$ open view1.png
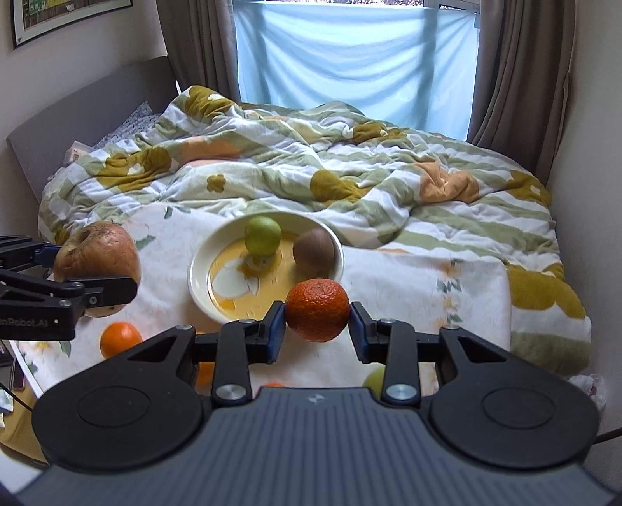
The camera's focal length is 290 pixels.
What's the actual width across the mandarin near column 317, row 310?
2.9 centimetres
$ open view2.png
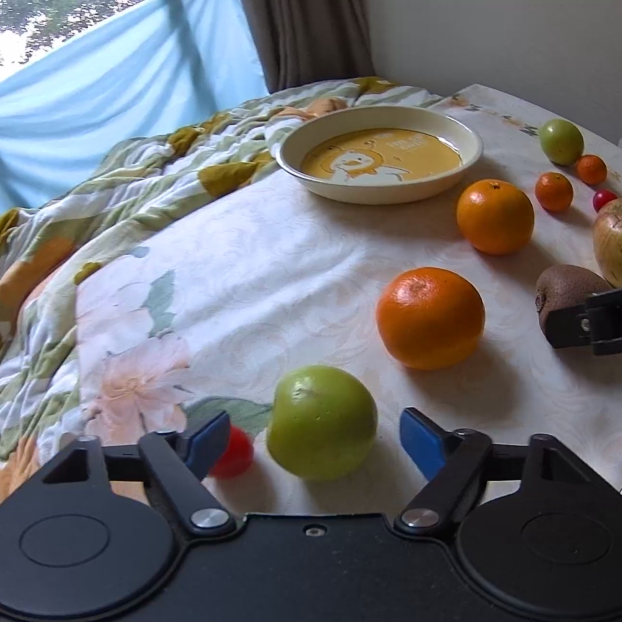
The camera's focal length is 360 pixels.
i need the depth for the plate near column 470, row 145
28.5 centimetres
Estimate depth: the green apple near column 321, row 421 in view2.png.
13.6 centimetres
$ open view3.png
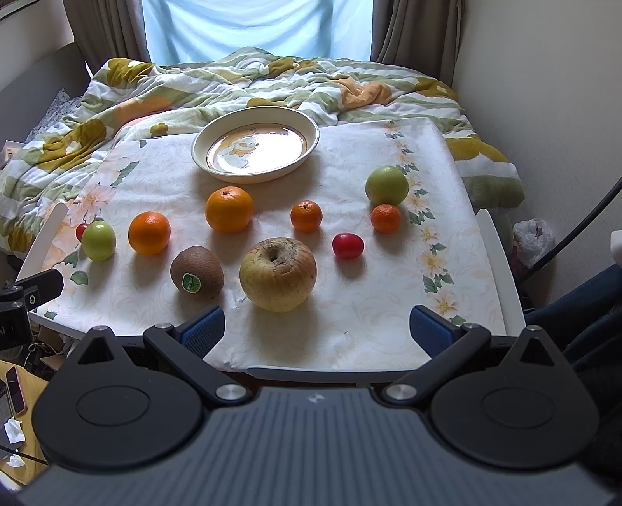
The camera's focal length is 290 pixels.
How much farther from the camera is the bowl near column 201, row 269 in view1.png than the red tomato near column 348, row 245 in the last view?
5.4 centimetres
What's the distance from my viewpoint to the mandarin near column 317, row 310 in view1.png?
12.1 centimetres
